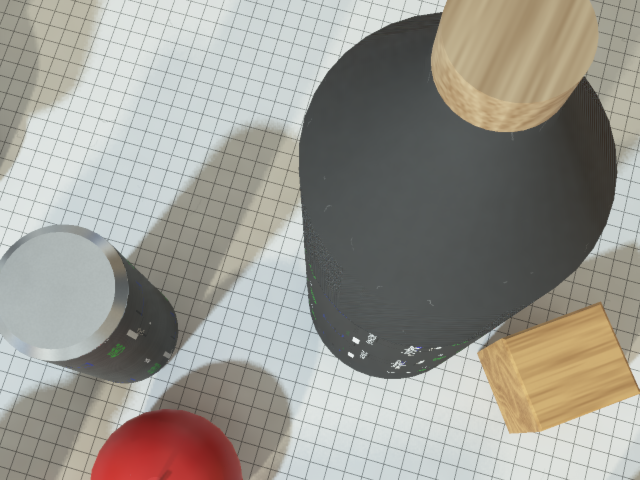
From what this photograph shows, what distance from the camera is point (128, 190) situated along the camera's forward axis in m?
0.487

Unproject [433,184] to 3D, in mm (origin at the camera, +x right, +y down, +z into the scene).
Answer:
(26, -13, 204)

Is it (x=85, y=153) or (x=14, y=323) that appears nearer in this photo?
(x=14, y=323)

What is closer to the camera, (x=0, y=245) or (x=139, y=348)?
(x=139, y=348)

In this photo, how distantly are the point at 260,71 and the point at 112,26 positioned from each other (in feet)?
0.291

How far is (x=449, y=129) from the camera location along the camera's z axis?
191mm

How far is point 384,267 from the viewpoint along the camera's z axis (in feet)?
0.758

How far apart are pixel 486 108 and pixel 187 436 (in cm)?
27.2

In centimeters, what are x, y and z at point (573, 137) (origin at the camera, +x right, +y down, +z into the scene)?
(5.8, -2.3, 20.4)

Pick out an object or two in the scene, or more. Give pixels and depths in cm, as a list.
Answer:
- can (84, 306): 33.7 cm

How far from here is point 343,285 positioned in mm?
265

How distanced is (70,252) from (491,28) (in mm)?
218

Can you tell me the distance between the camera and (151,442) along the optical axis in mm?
398

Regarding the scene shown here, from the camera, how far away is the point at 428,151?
199 mm

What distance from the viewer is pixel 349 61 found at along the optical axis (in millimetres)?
243

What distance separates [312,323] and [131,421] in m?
0.108

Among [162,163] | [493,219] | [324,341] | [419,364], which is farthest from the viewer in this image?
[162,163]

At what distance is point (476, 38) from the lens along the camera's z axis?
170 mm
